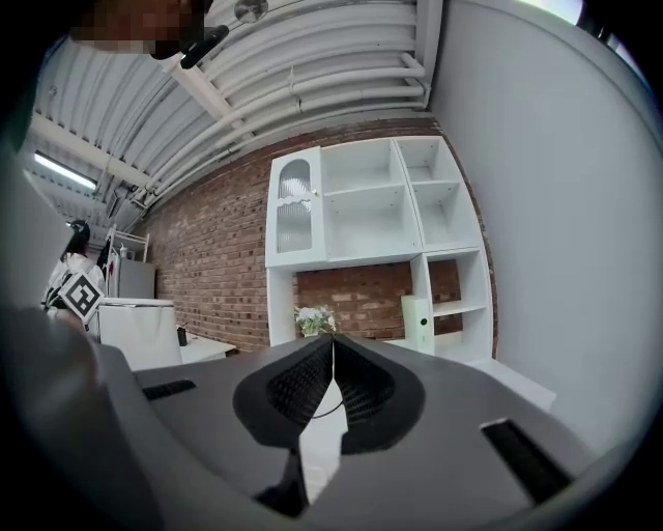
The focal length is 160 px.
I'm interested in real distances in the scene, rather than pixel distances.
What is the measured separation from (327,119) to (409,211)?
4.249 feet

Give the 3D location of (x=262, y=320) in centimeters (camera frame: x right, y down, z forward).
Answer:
(-51.3, 43.8, 103.6)

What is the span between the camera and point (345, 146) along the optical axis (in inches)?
30.56

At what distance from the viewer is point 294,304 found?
3.301 feet

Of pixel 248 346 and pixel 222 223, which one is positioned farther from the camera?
pixel 222 223

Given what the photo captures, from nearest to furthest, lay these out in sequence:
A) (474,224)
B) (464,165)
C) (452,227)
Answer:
(474,224) < (452,227) < (464,165)

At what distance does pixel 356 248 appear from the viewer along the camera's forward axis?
0.905 metres

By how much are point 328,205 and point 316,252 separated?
299 millimetres

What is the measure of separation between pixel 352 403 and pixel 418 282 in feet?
2.379

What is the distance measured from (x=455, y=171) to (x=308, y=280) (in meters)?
1.061

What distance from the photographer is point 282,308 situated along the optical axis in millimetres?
801

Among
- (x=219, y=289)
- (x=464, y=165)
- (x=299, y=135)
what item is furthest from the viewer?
(x=299, y=135)

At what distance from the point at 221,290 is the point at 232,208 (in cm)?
75.7

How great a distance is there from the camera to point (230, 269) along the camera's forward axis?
3.850 feet

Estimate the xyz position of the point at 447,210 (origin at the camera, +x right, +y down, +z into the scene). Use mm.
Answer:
(661, -294, 772)

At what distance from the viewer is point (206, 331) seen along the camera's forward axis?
3.743 ft

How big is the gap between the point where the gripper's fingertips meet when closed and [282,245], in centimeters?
66.9

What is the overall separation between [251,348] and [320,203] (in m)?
1.142

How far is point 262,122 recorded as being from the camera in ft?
3.419

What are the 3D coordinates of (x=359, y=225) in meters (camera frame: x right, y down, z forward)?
(0.160, -0.211, 0.923)

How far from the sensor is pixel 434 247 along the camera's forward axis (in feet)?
1.914

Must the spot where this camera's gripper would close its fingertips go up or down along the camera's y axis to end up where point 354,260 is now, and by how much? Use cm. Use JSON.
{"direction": "up", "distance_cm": 5.2}

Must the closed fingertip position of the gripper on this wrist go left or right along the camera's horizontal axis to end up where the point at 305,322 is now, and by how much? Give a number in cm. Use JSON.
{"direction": "left", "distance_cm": 12.5}

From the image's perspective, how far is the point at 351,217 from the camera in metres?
0.942

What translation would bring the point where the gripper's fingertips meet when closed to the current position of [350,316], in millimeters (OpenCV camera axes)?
(112, 292, 816)

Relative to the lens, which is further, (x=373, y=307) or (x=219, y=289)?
(x=219, y=289)

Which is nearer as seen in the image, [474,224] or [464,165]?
[474,224]
